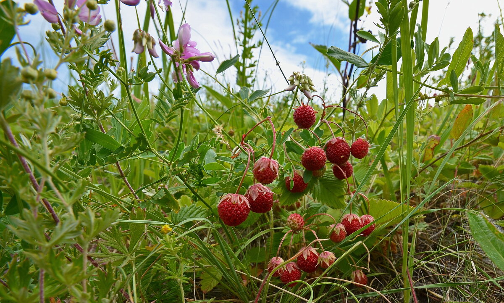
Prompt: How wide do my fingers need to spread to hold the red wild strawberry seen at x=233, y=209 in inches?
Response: It measures about 0.5 in.

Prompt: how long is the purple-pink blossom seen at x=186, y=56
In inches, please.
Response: It measures roughly 1.0 in.

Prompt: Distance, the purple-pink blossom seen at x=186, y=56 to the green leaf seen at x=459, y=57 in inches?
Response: Approximately 6.0 in.

